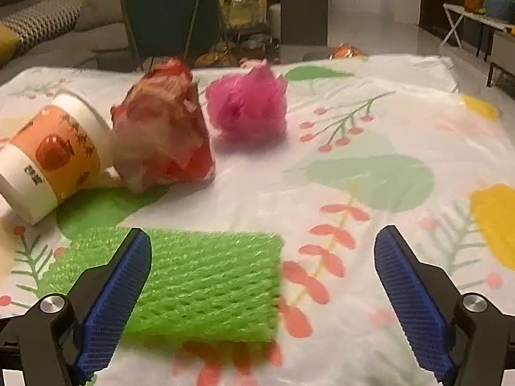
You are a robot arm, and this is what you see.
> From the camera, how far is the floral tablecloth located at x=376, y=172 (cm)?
21.2 cm
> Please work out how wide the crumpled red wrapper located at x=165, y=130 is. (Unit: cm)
6.2 cm
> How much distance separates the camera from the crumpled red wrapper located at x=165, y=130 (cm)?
21.1 cm
